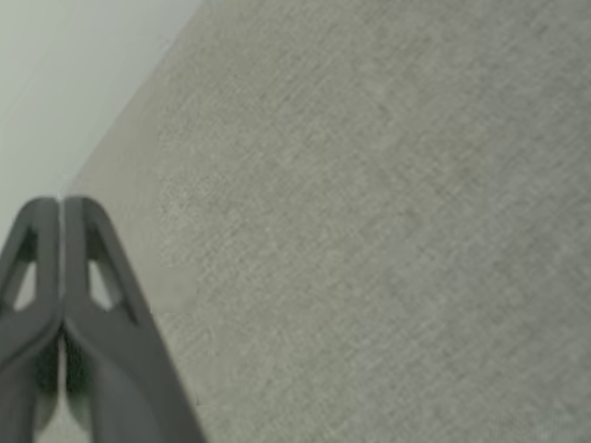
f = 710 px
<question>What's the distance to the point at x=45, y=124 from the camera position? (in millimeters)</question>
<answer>about 652 mm</answer>
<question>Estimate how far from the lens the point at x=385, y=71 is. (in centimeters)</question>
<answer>about 26.2 cm</answer>
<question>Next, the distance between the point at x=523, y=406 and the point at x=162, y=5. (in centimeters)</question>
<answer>about 51.8 cm</answer>
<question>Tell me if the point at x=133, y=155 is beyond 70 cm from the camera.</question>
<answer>no</answer>
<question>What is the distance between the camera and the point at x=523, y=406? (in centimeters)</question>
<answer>about 18.7 cm</answer>
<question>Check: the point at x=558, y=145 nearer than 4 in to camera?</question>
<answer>no</answer>
